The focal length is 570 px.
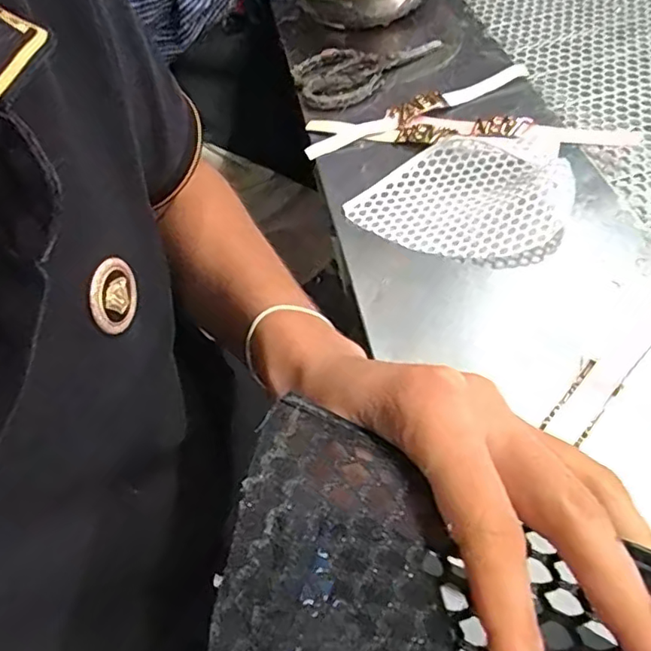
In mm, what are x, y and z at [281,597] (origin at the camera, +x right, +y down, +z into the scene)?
(-11, 72, 156)

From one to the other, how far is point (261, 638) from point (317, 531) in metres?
0.029

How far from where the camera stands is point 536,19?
69.3cm

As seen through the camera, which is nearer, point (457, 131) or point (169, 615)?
point (169, 615)

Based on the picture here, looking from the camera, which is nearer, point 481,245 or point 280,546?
point 280,546

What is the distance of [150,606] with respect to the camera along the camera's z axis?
30.2 cm

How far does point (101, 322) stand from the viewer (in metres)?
0.217

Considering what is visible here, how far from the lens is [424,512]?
0.169 m

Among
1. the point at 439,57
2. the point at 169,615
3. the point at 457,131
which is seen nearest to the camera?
the point at 169,615

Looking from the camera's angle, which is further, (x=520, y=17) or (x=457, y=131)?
(x=520, y=17)

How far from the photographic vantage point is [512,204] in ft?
1.578

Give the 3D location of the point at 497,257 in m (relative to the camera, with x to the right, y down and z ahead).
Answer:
(0.144, -0.057, 0.463)

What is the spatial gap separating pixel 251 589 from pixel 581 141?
0.518m

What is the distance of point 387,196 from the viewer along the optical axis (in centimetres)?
52.4

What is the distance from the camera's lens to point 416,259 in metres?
0.480

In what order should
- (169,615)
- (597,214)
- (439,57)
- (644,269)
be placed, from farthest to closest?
(439,57) → (597,214) → (644,269) → (169,615)

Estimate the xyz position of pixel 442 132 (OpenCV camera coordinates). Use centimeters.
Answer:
(12.1, -19.8, 56.7)

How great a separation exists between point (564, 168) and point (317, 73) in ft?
1.068

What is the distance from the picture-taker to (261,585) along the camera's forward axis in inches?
6.14

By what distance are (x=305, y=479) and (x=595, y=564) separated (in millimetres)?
82

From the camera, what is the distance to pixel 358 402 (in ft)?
0.620

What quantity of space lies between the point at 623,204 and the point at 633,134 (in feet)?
0.379

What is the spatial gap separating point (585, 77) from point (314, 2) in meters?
0.341
